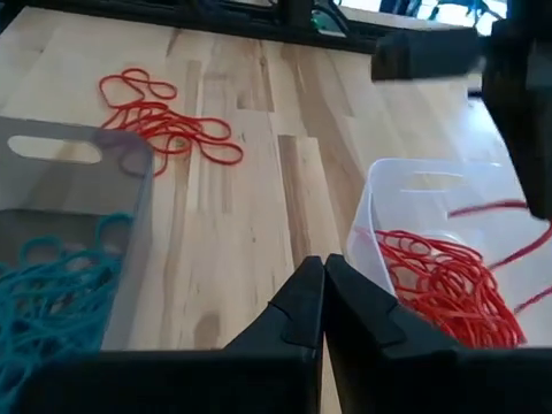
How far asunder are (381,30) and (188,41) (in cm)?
31.1

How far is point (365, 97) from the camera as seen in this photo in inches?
19.34

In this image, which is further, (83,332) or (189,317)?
(189,317)

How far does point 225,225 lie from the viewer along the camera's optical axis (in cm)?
31.3

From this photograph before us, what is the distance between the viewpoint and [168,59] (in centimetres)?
46.9

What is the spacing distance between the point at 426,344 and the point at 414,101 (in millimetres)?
505

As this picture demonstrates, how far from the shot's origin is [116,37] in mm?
483

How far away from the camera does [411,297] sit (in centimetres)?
28.1

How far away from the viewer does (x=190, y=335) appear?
248 millimetres

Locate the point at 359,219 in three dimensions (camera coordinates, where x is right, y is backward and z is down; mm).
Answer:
(65, -287, 9)

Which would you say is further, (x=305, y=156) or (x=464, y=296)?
(x=305, y=156)

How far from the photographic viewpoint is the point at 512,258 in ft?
1.112

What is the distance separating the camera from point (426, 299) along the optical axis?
0.897 ft

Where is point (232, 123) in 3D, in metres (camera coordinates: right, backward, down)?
(-0.046, -0.406, -0.090)

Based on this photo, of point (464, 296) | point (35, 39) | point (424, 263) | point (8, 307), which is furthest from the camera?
point (35, 39)

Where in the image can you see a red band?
(547, 250)

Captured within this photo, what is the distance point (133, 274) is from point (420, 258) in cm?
21.6

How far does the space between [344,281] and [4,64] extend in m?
0.470
